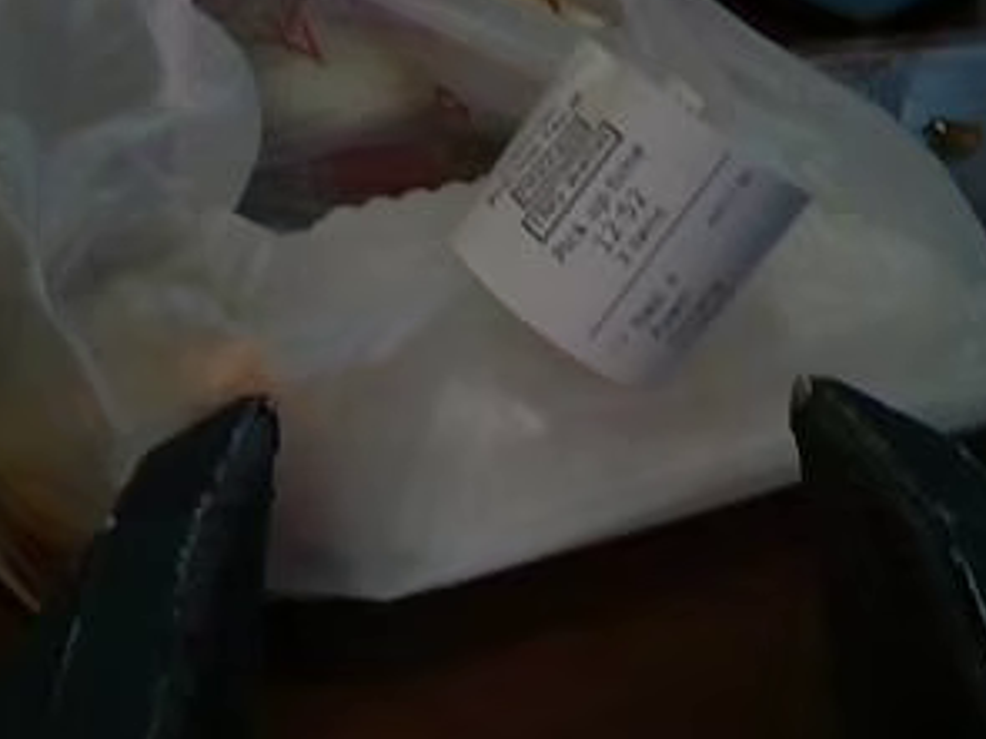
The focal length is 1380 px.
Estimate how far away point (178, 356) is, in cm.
27.3
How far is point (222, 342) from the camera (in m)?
0.276
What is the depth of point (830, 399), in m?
0.104
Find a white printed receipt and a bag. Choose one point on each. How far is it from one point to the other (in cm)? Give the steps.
White printed receipt: pixel (620, 225), depth ≈ 26.8 cm
Bag: pixel (61, 135), depth ≈ 29.2 cm
Offset across the image ≈ 11.7 cm
Depth offset = 29.2 − 26.8 = 2.4 cm
Total distance = √(offset across the image² + depth offset²) = √(11.7² + 2.4²) = 11.9 cm
